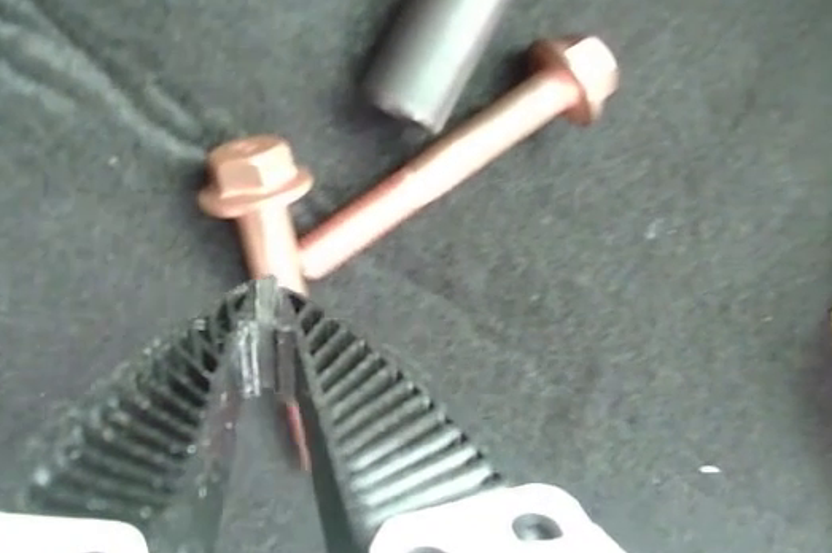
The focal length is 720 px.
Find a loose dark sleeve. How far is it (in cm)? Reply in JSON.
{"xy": [444, 32], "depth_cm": 13.3}
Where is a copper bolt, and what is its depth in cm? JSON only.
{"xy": [258, 183], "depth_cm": 12.8}
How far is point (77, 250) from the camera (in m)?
0.135
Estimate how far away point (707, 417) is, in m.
0.190
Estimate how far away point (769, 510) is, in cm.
20.4
